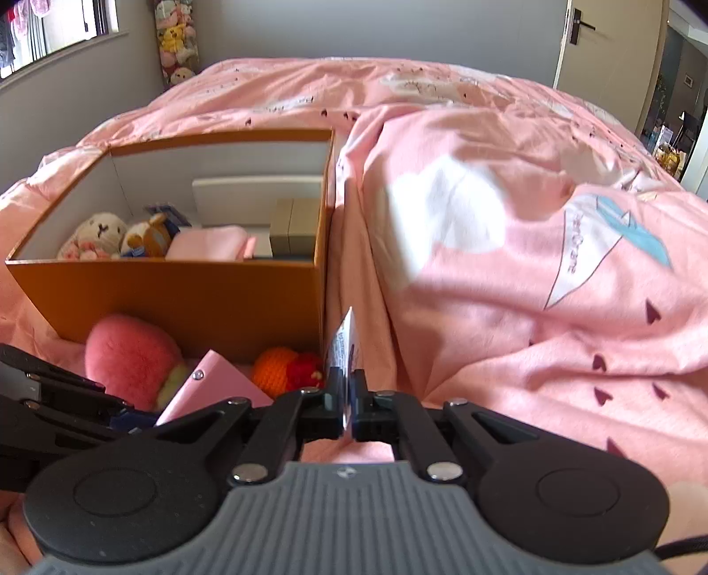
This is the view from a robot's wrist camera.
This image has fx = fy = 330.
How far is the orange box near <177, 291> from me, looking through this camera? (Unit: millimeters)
198 millimeters
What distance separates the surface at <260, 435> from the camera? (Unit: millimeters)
71 millimeters
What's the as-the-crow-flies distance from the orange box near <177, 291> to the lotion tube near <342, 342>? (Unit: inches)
5.1 inches
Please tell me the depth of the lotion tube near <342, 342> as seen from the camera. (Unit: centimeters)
13.6 centimeters
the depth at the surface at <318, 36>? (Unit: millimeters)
1567 millimeters
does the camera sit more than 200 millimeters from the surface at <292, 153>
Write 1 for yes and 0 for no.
1
